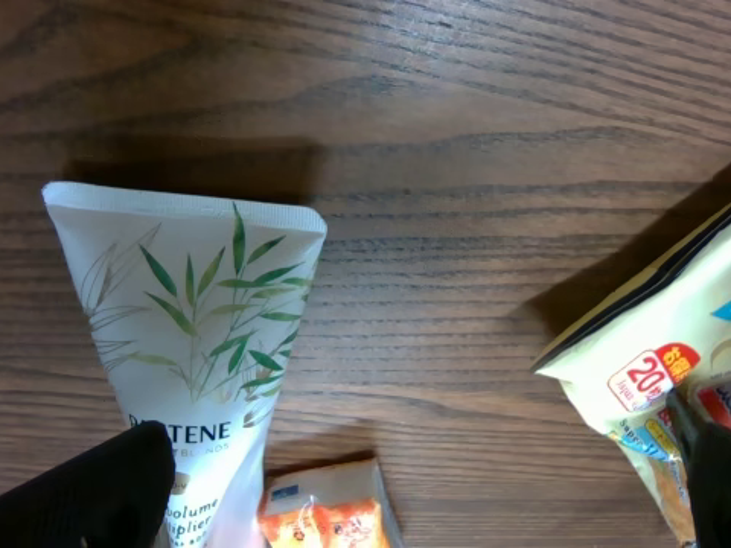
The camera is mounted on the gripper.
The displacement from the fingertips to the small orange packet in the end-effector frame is two inches left, four inches down and three inches forward.
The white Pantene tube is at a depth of six inches.
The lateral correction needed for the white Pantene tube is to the left.
